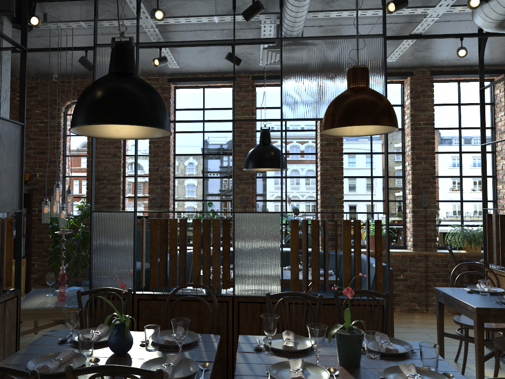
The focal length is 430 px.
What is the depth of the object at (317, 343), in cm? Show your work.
Edge pixels: (308, 323), (318, 364)
Physical span ≈ 19.7 cm
Apparent span = √((318 − 308)² + (364 − 323)²) = 42 px
Depth = focal length × physical span ÷ apparent span = 430 × 19.7 ÷ 42 = 201.7 cm
